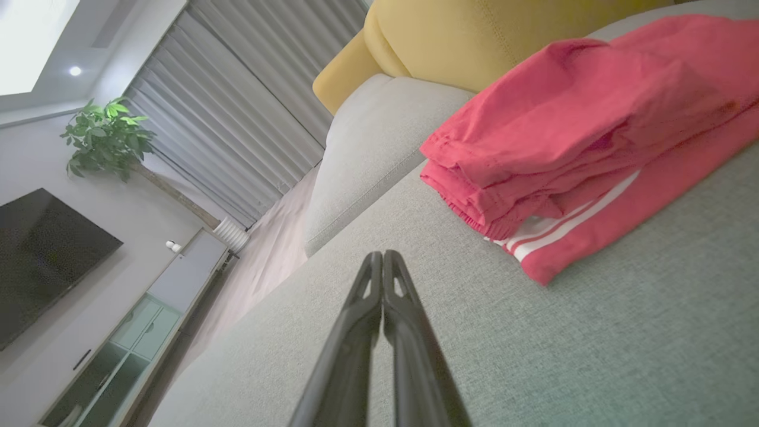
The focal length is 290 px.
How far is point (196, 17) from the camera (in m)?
2.951
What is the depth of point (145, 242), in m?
2.782
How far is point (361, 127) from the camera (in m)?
0.999
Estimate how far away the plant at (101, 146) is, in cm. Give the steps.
Real size ≈ 80.1 cm
Edge pixels: (75, 175), (132, 114)
Size in pixels = √((132 − 75)² + (175 − 114)²) = 83 px
Depth = focal length × real size / size in pixels = 290 × 80.1 / 83 = 279.9 cm
